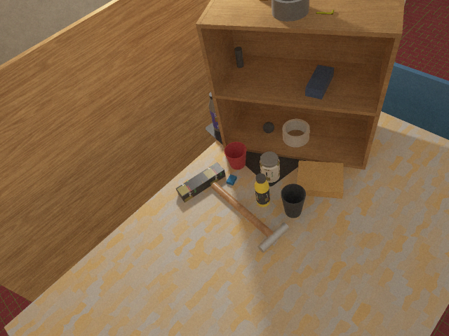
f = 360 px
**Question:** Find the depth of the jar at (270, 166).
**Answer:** ~114.3 cm

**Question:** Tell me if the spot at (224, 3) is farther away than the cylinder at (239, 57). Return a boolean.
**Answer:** False

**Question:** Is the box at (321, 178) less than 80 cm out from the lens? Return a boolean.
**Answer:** False

